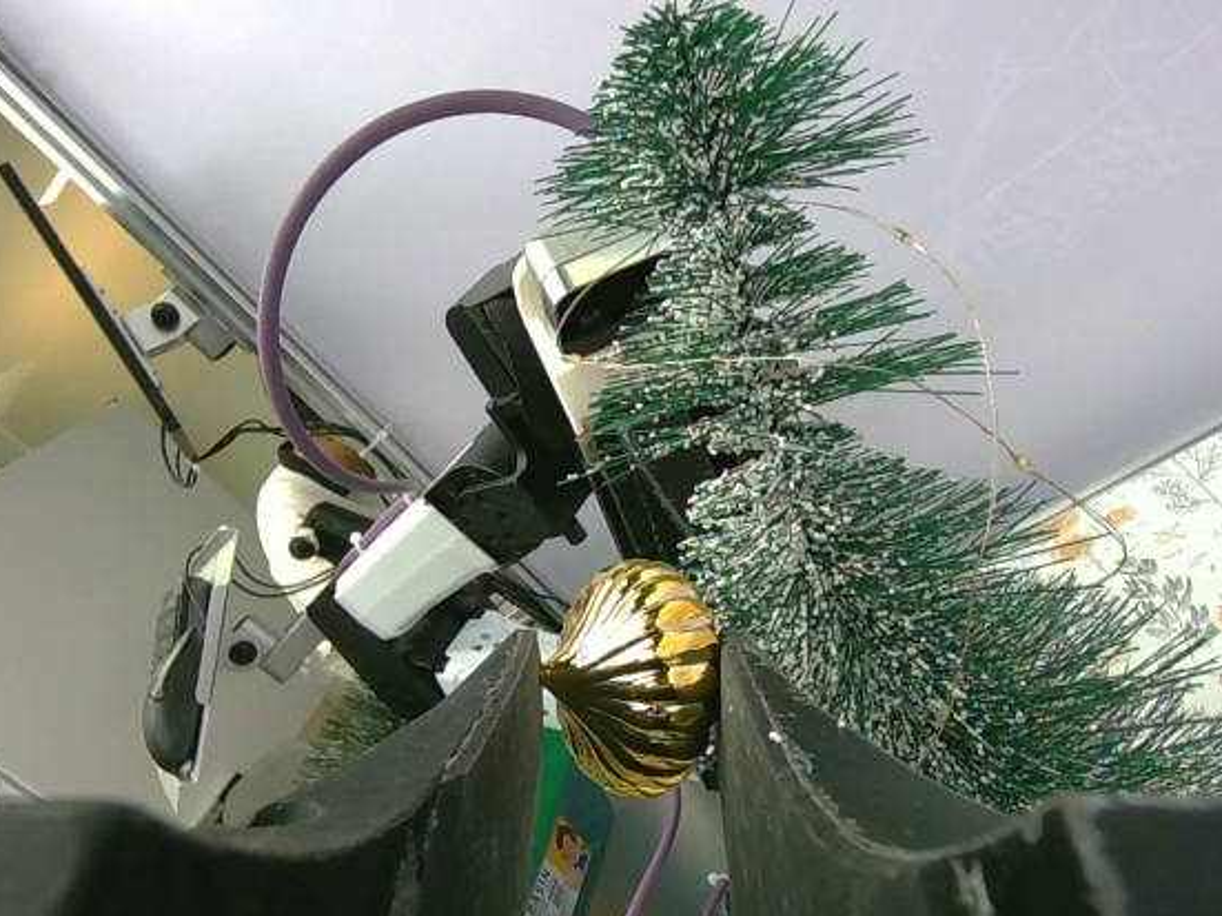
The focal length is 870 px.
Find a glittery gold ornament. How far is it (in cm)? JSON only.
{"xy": [633, 670], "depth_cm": 13.1}
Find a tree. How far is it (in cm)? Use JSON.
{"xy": [888, 582], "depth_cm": 17.8}
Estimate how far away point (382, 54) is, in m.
0.65
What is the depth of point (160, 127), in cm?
70.4
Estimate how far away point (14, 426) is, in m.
3.12
